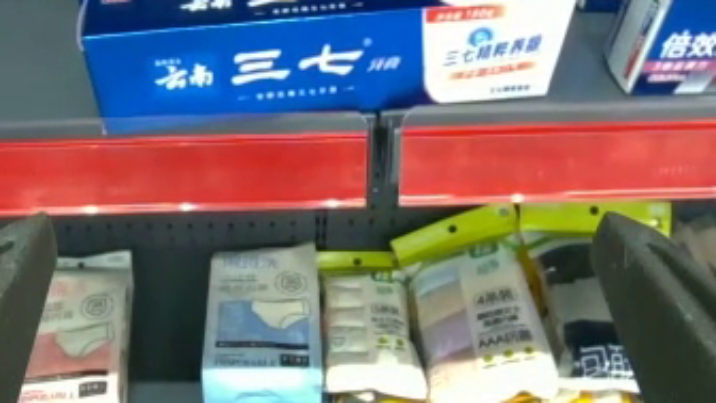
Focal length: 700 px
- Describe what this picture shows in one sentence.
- A gripper with two dark jaws faces store shelves, with blue toothpaste boxes on the upper shelf and packaged underwear and other bagged goods below.
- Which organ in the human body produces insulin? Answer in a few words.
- The pancreas
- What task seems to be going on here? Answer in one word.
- Picking
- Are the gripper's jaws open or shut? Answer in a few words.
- They are open.
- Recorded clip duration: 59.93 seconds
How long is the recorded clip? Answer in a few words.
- 59.93 seconds
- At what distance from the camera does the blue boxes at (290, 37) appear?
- 30.3 cm
